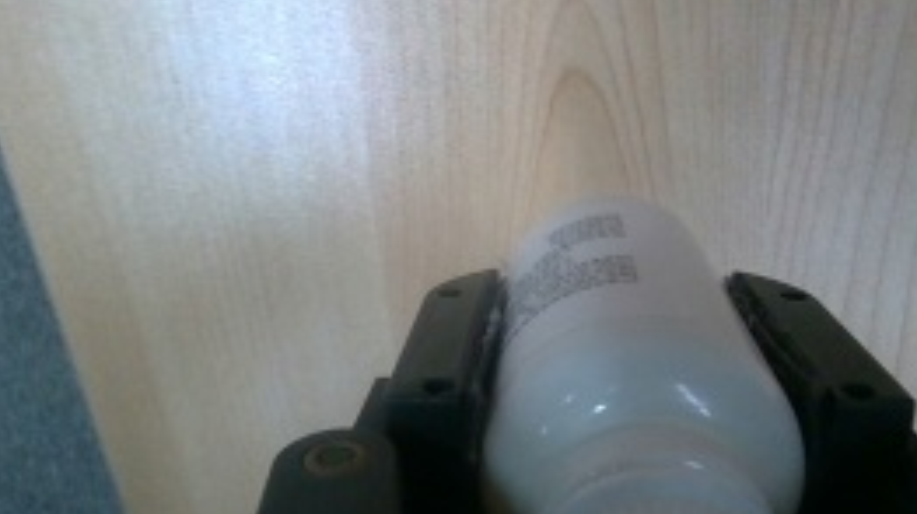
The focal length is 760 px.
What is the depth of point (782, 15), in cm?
16.0
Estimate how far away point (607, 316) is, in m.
0.078
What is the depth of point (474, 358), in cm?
8.5
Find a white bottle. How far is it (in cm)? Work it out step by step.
Position in the image: (645, 435)
Endpoints: (484, 461), (799, 461)
Span in the image = 799 - 484 = 315 px
Actual span ~ 3.1 cm
Depth = focal length * actual span / span in the image = 760 * 3.1 / 315 = 7.5 cm
